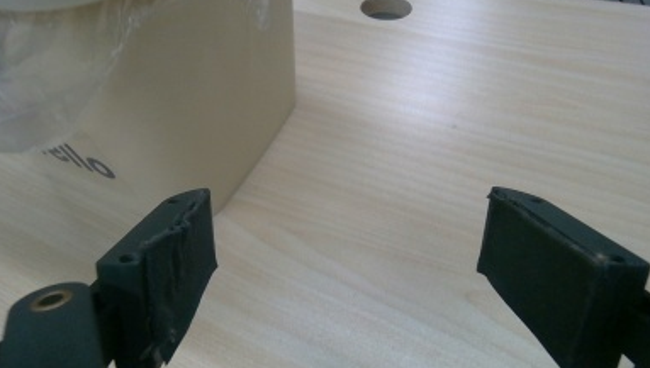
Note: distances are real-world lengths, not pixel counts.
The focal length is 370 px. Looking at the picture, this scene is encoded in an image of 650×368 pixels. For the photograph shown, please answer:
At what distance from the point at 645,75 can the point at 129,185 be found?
0.376 meters

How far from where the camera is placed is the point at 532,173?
0.234 m

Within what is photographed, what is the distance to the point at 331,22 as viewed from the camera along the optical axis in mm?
350

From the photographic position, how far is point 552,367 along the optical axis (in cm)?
16.7

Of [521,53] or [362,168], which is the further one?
[521,53]

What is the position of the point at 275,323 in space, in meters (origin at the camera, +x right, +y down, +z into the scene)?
(-0.024, 0.068, 0.180)

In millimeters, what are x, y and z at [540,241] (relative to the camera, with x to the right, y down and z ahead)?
(44, 12, 76)

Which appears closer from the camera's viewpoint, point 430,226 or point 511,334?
point 511,334

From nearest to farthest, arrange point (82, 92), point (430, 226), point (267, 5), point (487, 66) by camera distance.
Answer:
point (82, 92) → point (267, 5) → point (430, 226) → point (487, 66)

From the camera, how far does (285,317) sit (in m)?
0.181

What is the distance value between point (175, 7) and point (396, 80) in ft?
0.655

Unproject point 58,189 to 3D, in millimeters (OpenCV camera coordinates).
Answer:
(-172, 3, 230)

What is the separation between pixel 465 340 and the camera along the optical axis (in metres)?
0.175

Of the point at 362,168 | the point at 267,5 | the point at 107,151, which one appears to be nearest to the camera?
the point at 107,151

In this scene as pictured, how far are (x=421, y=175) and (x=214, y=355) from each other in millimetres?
155

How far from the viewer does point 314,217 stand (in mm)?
215

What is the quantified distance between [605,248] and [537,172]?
0.190 metres

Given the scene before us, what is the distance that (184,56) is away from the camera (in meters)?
0.144

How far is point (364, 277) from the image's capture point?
0.634 ft

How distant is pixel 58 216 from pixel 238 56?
0.151 meters

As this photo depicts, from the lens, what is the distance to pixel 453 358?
0.557ft

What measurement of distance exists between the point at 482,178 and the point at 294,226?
0.394 ft

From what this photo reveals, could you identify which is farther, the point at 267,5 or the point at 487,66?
the point at 487,66
